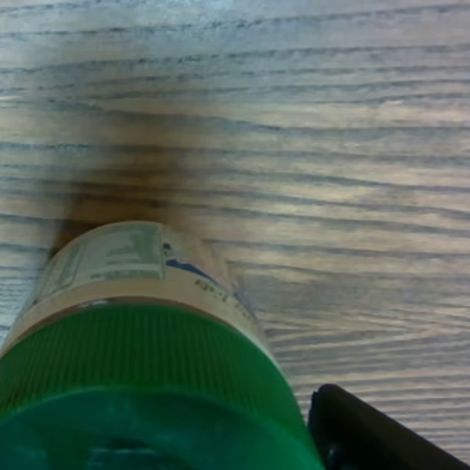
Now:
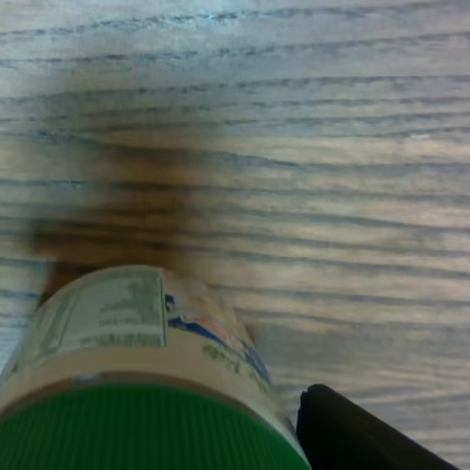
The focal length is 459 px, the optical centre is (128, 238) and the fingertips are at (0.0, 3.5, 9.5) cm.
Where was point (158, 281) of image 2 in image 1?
[157, 233]
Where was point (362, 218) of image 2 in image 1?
[341, 177]
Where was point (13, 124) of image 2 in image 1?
[24, 93]
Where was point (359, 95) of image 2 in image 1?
[339, 64]
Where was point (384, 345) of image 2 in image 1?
[360, 293]
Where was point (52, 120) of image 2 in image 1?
[60, 89]
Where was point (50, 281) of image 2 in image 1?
[58, 237]
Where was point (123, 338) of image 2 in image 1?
[127, 273]
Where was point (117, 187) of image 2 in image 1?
[120, 149]
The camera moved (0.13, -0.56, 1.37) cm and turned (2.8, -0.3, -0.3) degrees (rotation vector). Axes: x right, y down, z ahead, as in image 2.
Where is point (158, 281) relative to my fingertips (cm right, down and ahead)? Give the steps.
Match in image 1: (157, 233)
Lens distortion: small
Corrected for the turn = (157, 233) rotated by (-2.8, 0.3, 0.3) degrees = (159, 256)
Disparity in y = 256 - 281 = -25 px
Pixels from centre = 256 - 238 = 18 px
Depth = (focal length * move down - pixels from centre * move ahead) / disparity = (459 * (-0.56) - 18 * 1.37) / (-25) = (-257.04 - 24.66) / (-25) = -281.7 / (-25) = 11.3 cm
Right of the camera = (x - centre x) * depth / focal length = (158 - 128) * 11.3 / 459 = 0.7 cm
Down from the camera = (y - centre y) * depth / focal length = (281 - 238) * 11.3 / 459 = 1.1 cm
Offset = (right, down, depth) - fingertips = (0.7, 1.1, 11.3) - (0.0, 3.5, 9.5) = (0.7, -2.4, 1.8) cm
Is that point where the fingertips would close? no
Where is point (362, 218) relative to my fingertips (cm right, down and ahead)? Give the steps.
Match in image 1: (341, 177)
Lens distortion: small
Corrected for the turn = (341, 177) rotated by (-2.8, 0.3, 0.3) degrees = (343, 201)
Disparity in x = 343 - 362 = -19 px
Pixels from centre = 343 - 128 = 215 px
Depth = (focal length * move right - pixels from centre * move ahead) / disparity = (459 * 0.13 - 215 * 1.37) / (-19) = (59.67 - 294.55) / (-19) = -234.88 / (-19) = 12.4 cm
Right of the camera = (x - centre x) * depth / focal length = (362 - 128) * 12.4 / 459 = 6.3 cm
Down from the camera = (y - centre y) * depth / focal length = (218 - 238) * 12.4 / 459 = -0.5 cm
Offset = (right, down, depth) - fingertips = (6.3, -0.5, 12.4) - (0.0, 3.5, 9.5) = (6.3, -4.0, 2.9) cm
Is that point where the fingertips would close? no
